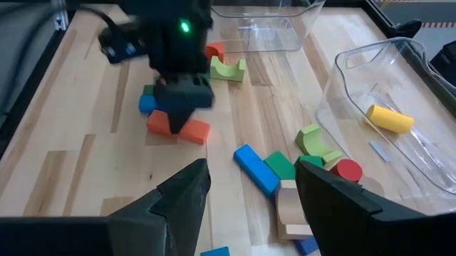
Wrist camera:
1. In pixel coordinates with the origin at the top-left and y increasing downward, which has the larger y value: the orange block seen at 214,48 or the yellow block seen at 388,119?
the yellow block
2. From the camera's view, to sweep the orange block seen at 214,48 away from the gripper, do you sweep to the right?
no
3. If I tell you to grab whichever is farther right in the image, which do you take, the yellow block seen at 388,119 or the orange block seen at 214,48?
the yellow block
